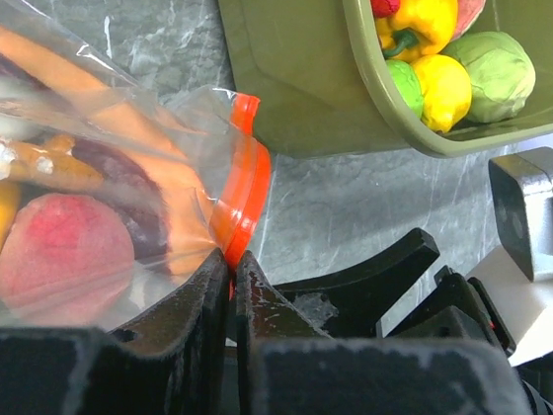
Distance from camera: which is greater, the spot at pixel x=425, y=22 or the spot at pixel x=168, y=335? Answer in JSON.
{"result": "spot at pixel x=425, y=22"}
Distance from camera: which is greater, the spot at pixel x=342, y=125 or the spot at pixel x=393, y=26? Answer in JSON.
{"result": "spot at pixel x=393, y=26"}
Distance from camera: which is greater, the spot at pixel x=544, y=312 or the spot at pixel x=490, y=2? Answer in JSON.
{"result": "spot at pixel x=490, y=2"}
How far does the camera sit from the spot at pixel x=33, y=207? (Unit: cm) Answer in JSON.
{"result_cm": 20.9}
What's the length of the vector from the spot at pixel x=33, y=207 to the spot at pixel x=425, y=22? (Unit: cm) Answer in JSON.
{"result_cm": 34.7}
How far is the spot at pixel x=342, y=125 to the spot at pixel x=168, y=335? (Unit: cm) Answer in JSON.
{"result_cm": 21.4}
